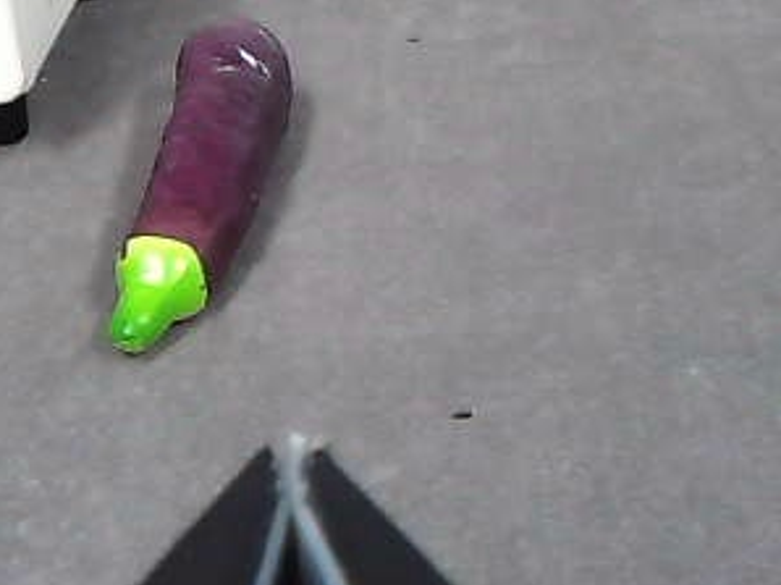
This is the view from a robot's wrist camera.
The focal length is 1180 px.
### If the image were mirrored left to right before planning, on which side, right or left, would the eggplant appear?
Right.

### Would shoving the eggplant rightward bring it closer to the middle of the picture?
Yes.

